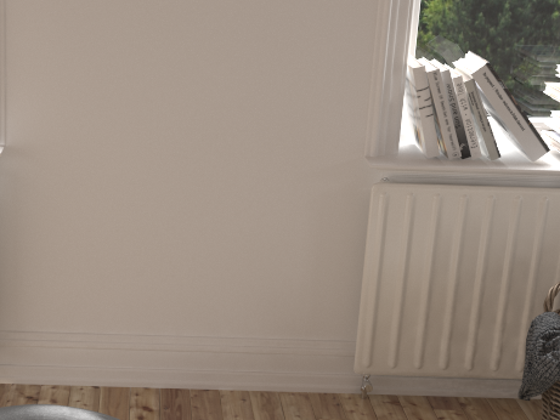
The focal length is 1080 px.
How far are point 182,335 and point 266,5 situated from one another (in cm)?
91

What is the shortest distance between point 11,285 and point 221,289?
1.84 feet

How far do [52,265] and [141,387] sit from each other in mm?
421

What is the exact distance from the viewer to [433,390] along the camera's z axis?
119 inches

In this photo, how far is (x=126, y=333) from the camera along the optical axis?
114 inches

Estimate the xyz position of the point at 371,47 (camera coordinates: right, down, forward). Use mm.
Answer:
(225, -406, 2736)

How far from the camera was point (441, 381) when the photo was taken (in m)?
3.03

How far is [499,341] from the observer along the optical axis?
293 centimetres

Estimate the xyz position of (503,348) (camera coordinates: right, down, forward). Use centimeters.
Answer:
(58, 37, 295)

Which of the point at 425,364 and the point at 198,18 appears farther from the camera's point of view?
the point at 425,364

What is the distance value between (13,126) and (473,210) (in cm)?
119

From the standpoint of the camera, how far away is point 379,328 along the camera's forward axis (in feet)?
9.48

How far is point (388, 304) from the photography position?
9.42 feet

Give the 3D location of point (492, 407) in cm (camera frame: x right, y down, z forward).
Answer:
(56, 53, 300)

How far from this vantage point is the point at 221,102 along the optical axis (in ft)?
8.96

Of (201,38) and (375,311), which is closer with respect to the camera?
(201,38)

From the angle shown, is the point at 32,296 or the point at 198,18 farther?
the point at 32,296

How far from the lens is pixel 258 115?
275cm

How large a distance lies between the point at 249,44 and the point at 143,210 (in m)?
0.51

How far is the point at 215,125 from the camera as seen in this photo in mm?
2751

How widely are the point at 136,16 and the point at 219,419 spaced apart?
105 centimetres
